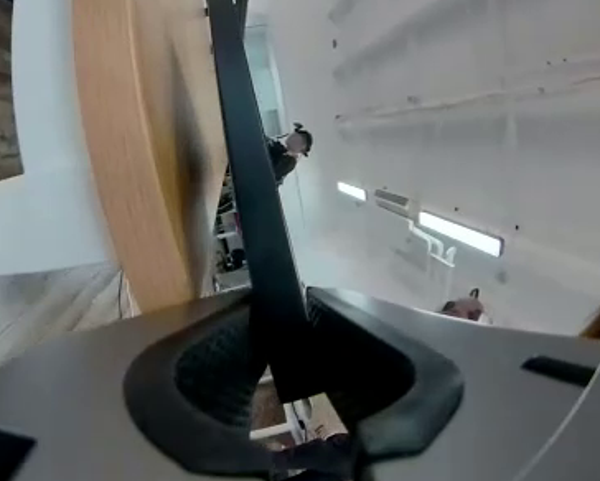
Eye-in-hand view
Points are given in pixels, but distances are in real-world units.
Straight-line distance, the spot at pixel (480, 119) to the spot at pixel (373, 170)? ~10 feet
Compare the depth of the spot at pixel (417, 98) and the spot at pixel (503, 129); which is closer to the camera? the spot at pixel (503, 129)
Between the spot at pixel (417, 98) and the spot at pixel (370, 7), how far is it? ~8 feet
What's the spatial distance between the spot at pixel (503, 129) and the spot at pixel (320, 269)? ~19 feet
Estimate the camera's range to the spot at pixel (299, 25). ~16 feet
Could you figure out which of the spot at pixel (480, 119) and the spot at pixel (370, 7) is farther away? the spot at pixel (370, 7)
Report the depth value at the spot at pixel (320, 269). ~24 feet
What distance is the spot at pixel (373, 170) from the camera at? ~17 feet
